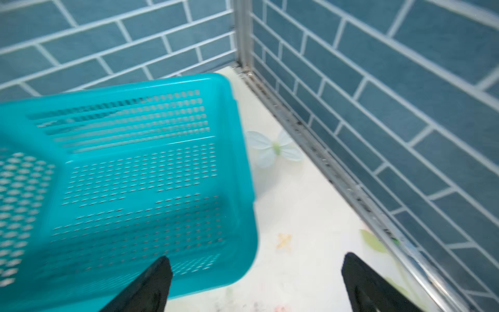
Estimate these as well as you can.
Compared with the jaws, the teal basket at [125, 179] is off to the left.
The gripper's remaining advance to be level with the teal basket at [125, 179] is 20.7cm.
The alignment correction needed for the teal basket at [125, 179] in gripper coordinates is 23.0cm to the left and 8.4cm down.
